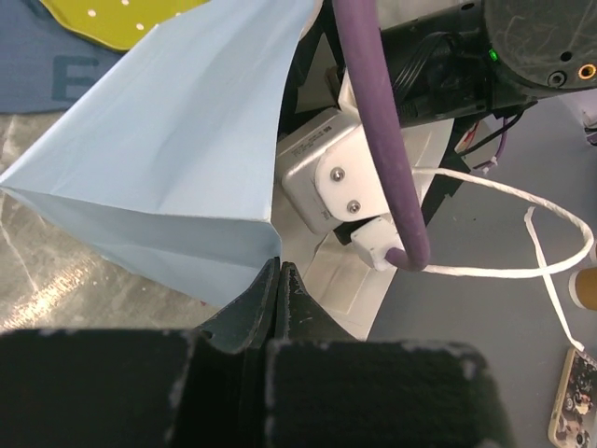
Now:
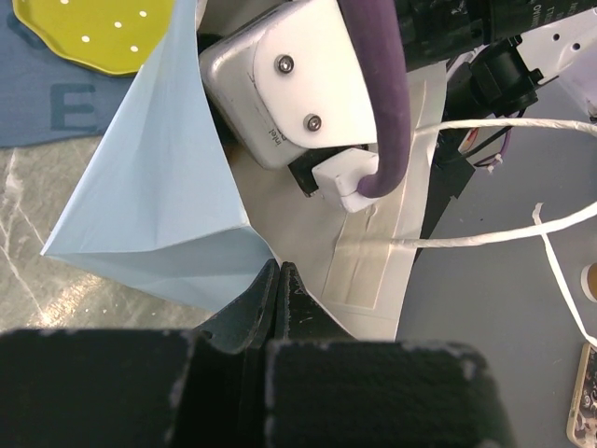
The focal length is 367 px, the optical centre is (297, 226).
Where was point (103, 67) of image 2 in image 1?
[107, 42]
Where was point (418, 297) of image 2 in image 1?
[408, 290]
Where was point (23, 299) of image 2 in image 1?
[13, 265]
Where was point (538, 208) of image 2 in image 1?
[530, 212]
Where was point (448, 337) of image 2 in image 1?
[436, 332]
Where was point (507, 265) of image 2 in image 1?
[498, 266]
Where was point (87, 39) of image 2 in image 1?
[93, 14]
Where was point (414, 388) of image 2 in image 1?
on the gripper
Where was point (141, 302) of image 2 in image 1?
[132, 277]
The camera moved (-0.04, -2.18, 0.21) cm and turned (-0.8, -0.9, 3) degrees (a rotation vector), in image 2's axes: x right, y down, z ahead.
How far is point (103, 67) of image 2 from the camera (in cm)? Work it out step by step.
Match in image 1: (107, 42)
Lens distortion: small
With the camera's turn undone = (107, 42) rotated by (0.8, 0.9, -3) degrees = (104, 47)
Parallax in y = 47 - 67 = -20 px
Pixels from centre = 47 - 226 = -179 px
Depth = (focal length · move down - pixels from centre · move ahead) / parallax = (367 · (-2.18) - (-179) · 0.21) / (-20) = (-800.06 - (-37.59)) / (-20) = -762.47 / (-20) = 38.1 cm
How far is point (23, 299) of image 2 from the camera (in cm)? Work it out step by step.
Match in image 1: (13, 265)
Lens distortion: small
With the camera's turn undone = (13, 265) rotated by (0.8, 0.9, -3) degrees = (25, 274)
Parallax in y = 274 - 299 = -25 px
Pixels from centre = 274 - 226 = 48 px
Depth = (focal length · move down - pixels from centre · move ahead) / parallax = (367 · (-2.18) - 48 · 0.21) / (-25) = (-800.06 - 10.08) / (-25) = -810.14 / (-25) = 32.4 cm
